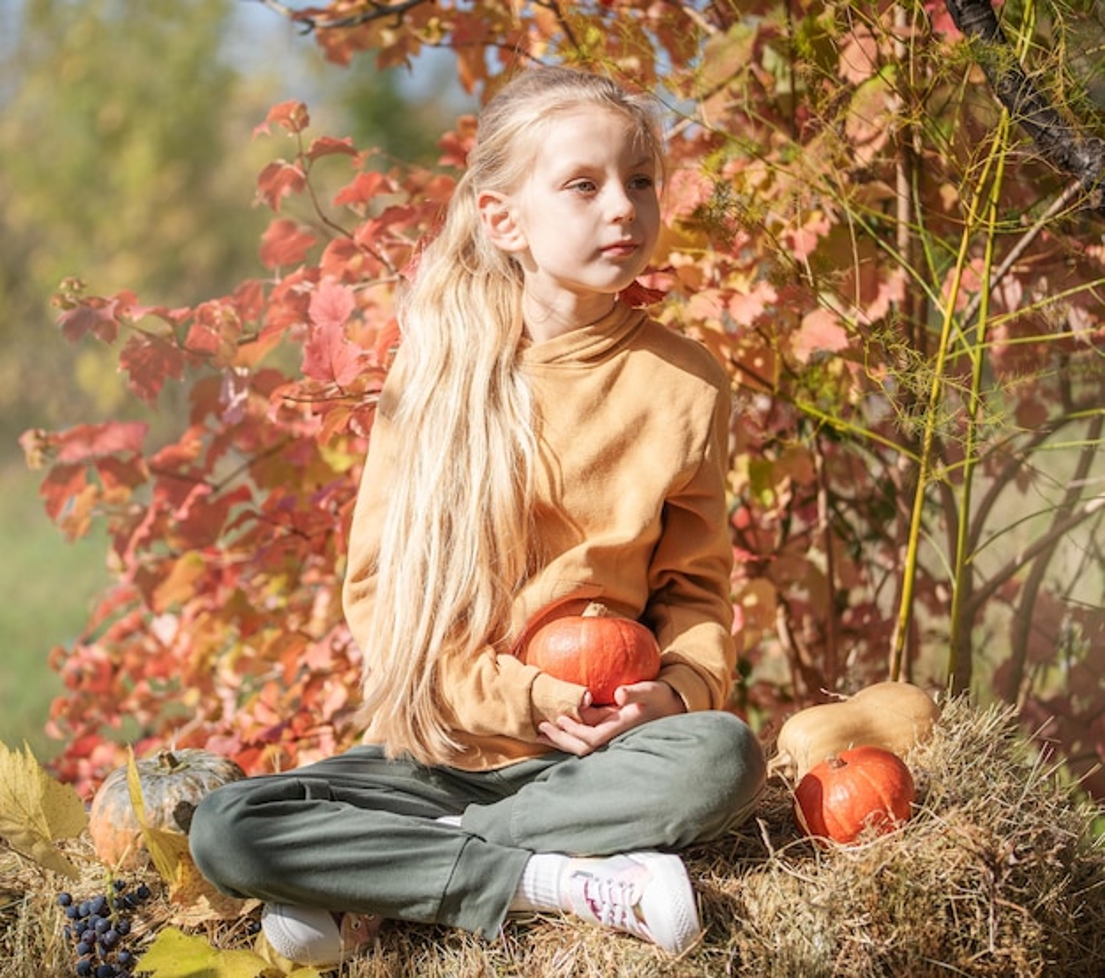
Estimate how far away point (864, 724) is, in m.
2.525
